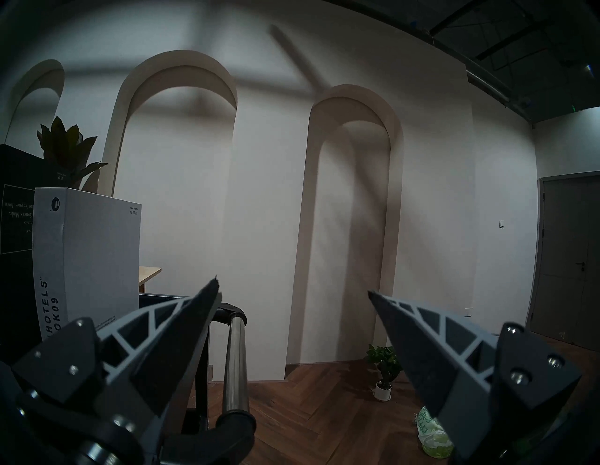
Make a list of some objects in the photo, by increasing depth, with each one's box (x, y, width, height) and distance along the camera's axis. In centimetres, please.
1. metal cart handle: [160, 303, 96, 162], 14.4 cm
2. wooden table: [139, 266, 22, 26], 110.7 cm
3. green potted plant: [365, 344, 37, 57], 147.7 cm

